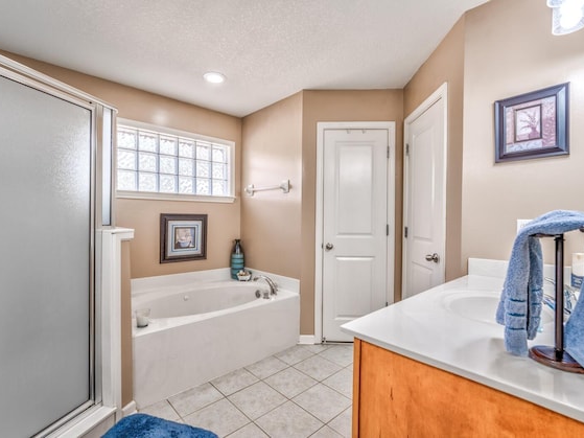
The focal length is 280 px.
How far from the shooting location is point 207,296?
2.85 metres

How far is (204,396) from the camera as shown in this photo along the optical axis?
1.88 meters

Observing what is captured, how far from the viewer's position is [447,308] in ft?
3.44

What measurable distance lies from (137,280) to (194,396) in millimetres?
1215

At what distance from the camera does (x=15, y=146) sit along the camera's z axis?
1.11 metres

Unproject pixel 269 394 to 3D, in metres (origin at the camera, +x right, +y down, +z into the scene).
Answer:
(-0.16, 1.18, 1.91)

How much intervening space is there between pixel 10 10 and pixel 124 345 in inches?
78.9

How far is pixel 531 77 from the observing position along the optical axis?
1.39 metres

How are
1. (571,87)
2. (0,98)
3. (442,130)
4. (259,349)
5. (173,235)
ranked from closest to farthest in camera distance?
(0,98) < (571,87) < (442,130) < (259,349) < (173,235)

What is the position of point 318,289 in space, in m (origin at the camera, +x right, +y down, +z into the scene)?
(0.24, 0.66, 2.68)

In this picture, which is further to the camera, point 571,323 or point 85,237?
point 85,237

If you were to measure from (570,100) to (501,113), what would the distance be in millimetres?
259

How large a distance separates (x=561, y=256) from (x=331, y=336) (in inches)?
90.8

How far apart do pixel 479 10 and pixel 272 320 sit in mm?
2515

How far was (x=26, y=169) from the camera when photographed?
1155 millimetres

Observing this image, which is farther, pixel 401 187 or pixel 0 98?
pixel 401 187

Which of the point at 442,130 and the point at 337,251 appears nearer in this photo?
the point at 442,130

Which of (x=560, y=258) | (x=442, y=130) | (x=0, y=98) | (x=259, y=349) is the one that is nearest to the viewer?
(x=560, y=258)

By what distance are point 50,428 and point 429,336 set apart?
167cm

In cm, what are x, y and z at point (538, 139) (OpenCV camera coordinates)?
(115, -37, 136)

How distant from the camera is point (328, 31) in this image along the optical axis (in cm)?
183

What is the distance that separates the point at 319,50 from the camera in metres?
2.03

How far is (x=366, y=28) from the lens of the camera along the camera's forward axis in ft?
5.91
